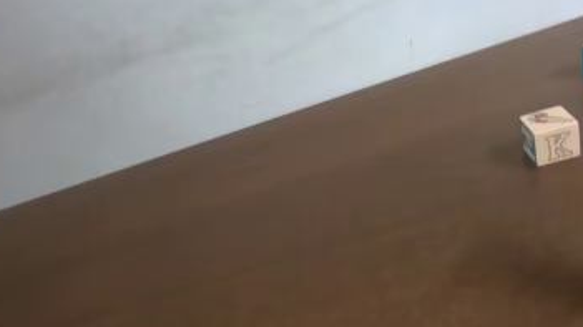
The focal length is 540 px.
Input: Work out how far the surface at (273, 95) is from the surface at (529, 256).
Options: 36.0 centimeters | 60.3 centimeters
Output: 36.0 centimeters
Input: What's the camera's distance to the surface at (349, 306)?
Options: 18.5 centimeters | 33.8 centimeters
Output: 33.8 centimeters
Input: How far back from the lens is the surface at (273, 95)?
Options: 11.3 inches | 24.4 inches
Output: 24.4 inches
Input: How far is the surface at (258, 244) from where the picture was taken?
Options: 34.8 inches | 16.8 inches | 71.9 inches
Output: 16.8 inches
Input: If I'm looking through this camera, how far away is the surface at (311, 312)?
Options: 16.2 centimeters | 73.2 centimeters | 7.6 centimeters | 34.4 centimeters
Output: 34.4 centimeters
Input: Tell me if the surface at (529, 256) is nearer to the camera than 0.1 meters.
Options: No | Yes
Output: No
